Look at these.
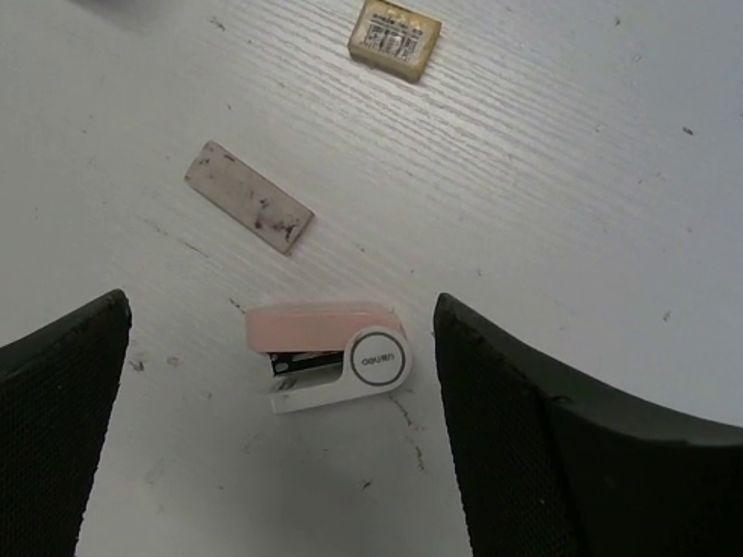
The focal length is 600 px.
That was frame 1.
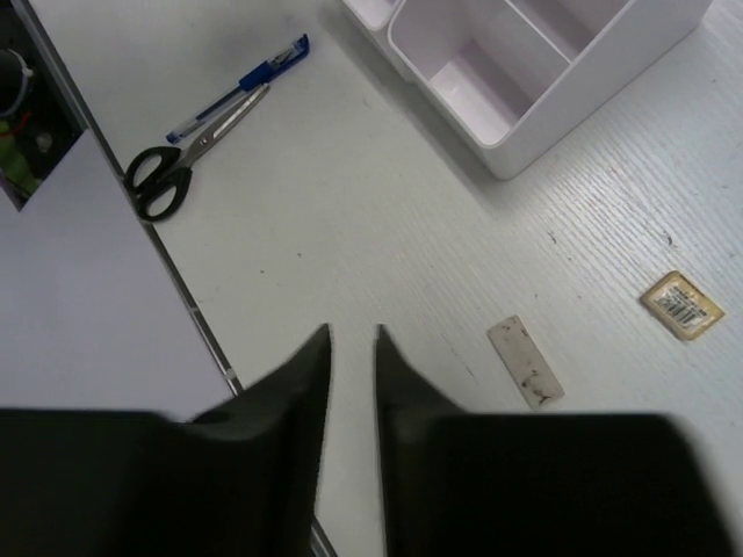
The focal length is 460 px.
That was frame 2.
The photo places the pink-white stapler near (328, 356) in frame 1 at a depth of 23.5 cm.
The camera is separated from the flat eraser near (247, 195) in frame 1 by 24.7 cm.
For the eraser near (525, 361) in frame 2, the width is 2.2 cm.
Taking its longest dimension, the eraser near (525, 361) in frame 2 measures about 5.4 cm.
